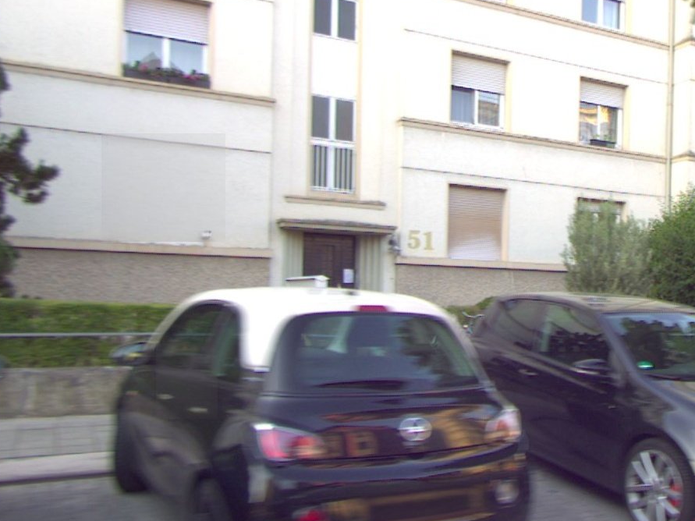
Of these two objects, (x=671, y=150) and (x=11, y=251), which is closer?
(x=11, y=251)

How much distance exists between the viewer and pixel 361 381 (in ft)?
12.3

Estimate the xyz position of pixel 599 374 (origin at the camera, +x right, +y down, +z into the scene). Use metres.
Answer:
(1.77, 0.77, 5.19)

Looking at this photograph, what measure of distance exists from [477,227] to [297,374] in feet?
49.9

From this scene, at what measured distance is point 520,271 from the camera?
18590 mm

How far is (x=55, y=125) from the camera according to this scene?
1528cm

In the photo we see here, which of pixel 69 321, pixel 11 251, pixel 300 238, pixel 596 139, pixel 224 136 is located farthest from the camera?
pixel 596 139

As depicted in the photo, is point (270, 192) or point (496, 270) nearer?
point (270, 192)

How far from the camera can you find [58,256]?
1520cm

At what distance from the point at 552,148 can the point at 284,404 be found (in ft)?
55.1

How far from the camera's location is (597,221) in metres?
13.1

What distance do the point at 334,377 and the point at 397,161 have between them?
560 inches

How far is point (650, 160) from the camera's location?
20.2m

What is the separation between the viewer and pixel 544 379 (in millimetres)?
3946

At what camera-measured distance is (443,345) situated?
4.18 m

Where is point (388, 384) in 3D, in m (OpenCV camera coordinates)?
(0.20, 0.57, 3.67)

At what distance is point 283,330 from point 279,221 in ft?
42.2

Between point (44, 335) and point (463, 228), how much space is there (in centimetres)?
1141

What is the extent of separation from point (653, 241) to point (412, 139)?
5.90 m

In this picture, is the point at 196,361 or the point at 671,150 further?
the point at 671,150

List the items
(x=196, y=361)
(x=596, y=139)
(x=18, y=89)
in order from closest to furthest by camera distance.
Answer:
(x=196, y=361) < (x=18, y=89) < (x=596, y=139)

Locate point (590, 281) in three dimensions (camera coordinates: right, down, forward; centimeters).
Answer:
(435, 35, 1328)

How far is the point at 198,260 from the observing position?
52.6ft
